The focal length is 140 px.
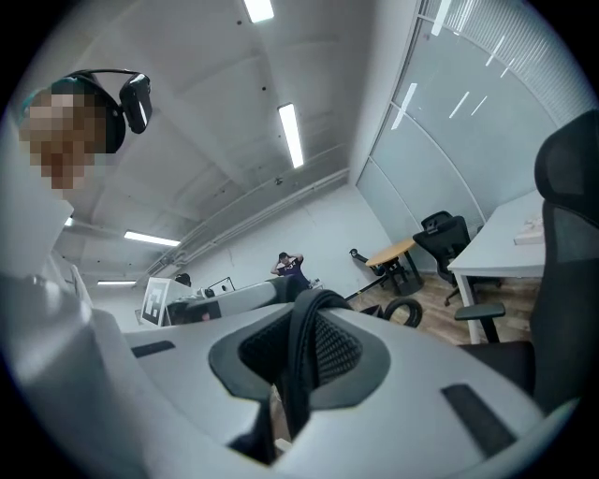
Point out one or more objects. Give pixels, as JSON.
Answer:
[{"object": "strap", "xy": [302, 360]}]

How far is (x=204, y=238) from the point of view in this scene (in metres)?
3.506

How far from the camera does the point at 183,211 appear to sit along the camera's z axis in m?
2.787

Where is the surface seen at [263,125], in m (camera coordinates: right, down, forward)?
(-0.768, -2.049, 2.173)

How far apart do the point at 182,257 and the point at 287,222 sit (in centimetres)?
317.2

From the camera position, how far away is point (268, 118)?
2070mm

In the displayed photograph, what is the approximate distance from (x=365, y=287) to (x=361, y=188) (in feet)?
7.695

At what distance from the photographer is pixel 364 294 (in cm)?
292.6

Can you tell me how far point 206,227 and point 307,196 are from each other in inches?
113.84

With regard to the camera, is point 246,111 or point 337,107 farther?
point 337,107

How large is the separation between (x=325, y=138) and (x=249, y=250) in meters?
3.326

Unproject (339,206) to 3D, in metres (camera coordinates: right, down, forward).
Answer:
(0.863, -0.752, 3.448)

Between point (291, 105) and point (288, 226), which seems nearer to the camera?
point (291, 105)

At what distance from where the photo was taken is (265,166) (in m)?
3.154

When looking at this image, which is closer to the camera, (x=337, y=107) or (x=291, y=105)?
(x=291, y=105)

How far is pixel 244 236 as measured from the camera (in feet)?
11.964

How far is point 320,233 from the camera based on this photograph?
11.166 ft

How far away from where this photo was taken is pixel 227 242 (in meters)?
3.689
